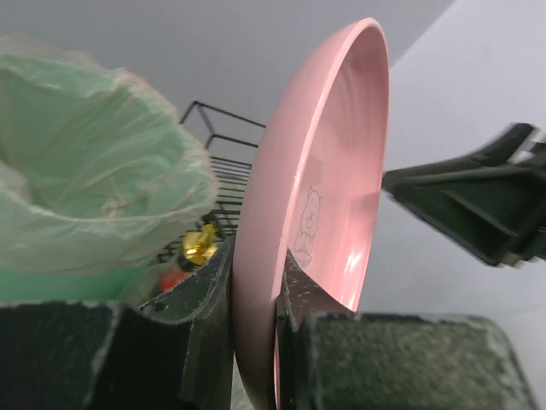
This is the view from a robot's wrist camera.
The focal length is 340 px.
Along the camera's viewing axis, pixel x=60, y=373 is 30 mm out.
Along the camera's viewing axis, pixel x=189, y=228 is 340 mm out.
Along the camera's viewing axis, pixel x=344, y=98 is 205 mm out.
Along the camera's viewing axis, pixel x=385, y=282 is 885 mm out.
